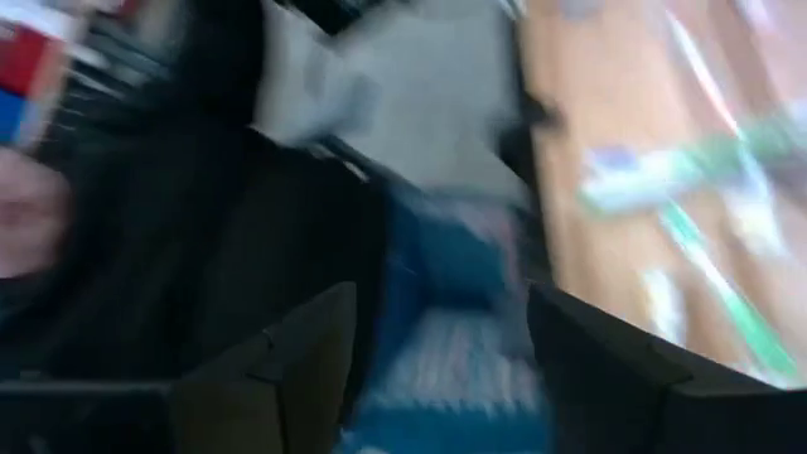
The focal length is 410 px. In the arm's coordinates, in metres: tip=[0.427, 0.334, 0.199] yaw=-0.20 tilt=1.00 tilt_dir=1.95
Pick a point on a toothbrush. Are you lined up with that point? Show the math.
Toothbrush: pixel (754, 329)
Where the gripper would land if it went straight down: (634, 363)
Gap right in the picture ~ 0.062 m
Gap up in the picture ~ 0.013 m
Picture right, in the arm's axes = (cos(yaw), sin(yaw)) = (cos(-0.20), sin(-0.20)) = (0.980, -0.199)
Picture up, in the arm's axes = (-sin(yaw), cos(yaw)) = (0.199, 0.980)
Move = gap right * picture right + gap up * picture up = 0.062 * (0.980, -0.199) + 0.013 * (0.199, 0.980) = (0.063, 0.000) m
Goal = tip + move = (0.427, 0.334) + (0.063, 0.000) = (0.490, 0.334) m
Distance to move = sqrt(0.063**2 + 0.000**2) = 0.063 m
Lined up (within 0.02 m)? 0.063 >= 0.02, so no
